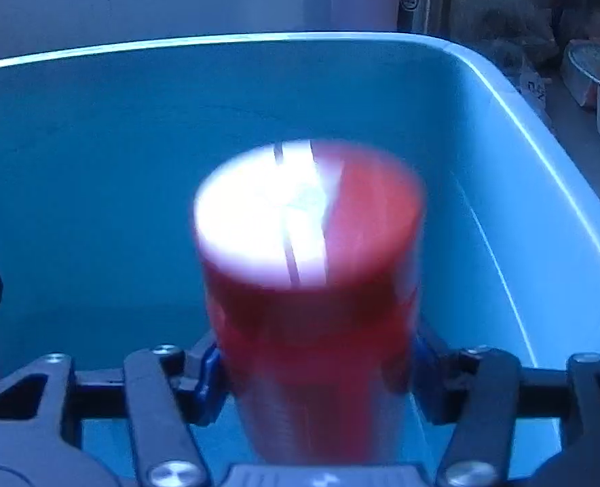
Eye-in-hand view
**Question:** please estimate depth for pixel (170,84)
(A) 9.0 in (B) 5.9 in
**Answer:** A

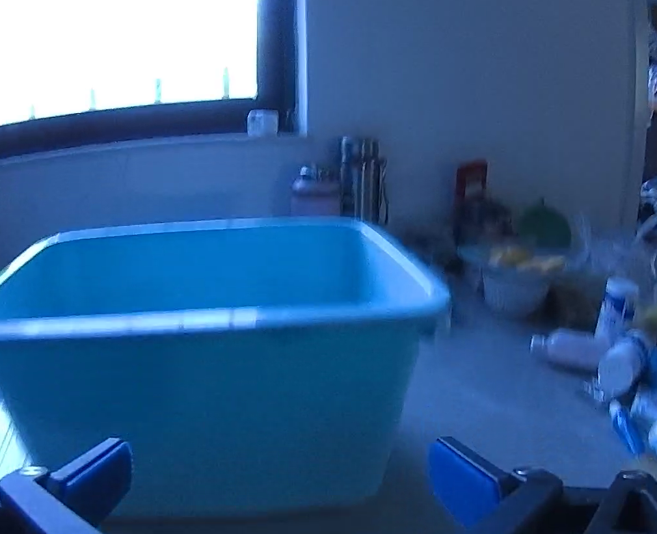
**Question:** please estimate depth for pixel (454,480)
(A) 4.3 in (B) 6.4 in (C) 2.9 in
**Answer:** A

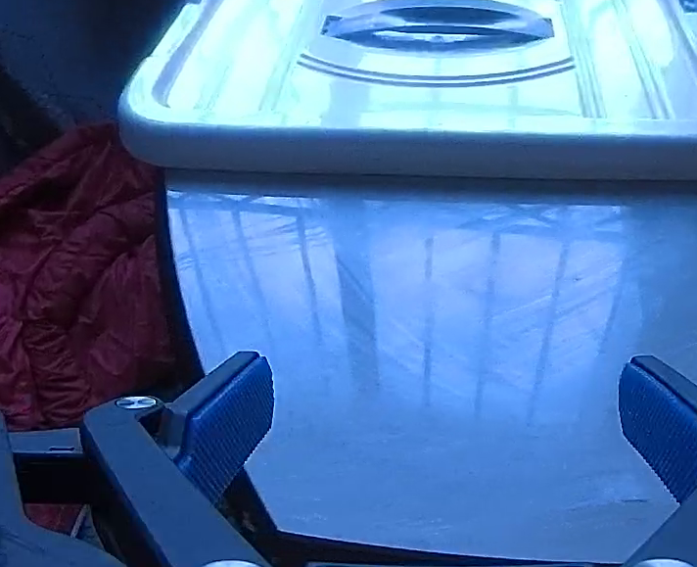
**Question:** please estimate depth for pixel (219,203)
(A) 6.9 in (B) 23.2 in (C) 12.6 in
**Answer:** C

